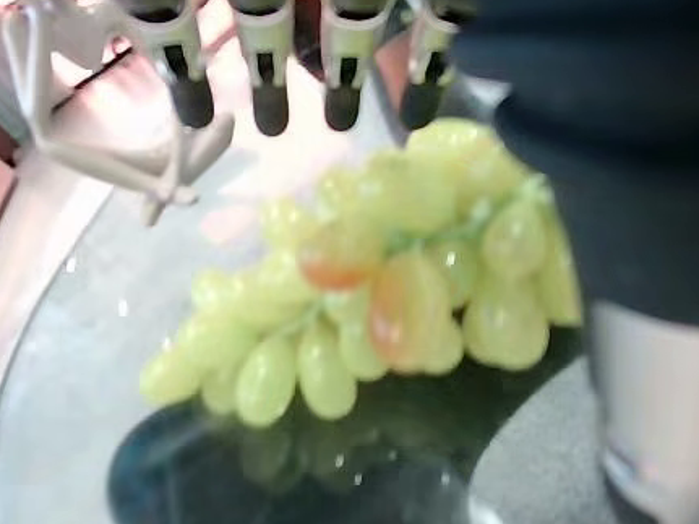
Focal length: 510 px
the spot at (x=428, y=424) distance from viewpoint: 16.5 centimetres
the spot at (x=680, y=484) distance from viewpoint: 12.0 centimetres
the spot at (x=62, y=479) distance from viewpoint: 25.5 centimetres
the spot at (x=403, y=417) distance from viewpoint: 16.9 centimetres
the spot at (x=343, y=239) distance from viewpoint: 13.3 centimetres
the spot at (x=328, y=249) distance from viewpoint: 13.3 centimetres
